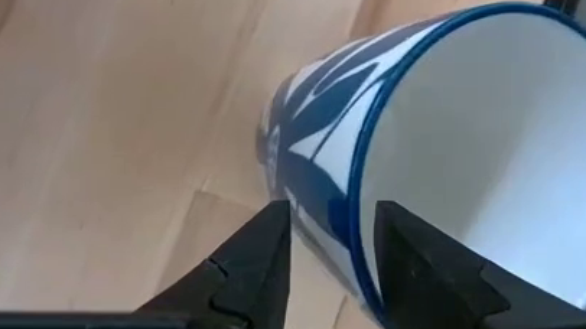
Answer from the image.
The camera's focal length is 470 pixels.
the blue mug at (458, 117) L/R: Right.
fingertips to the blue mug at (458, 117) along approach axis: 3.6 centimetres.
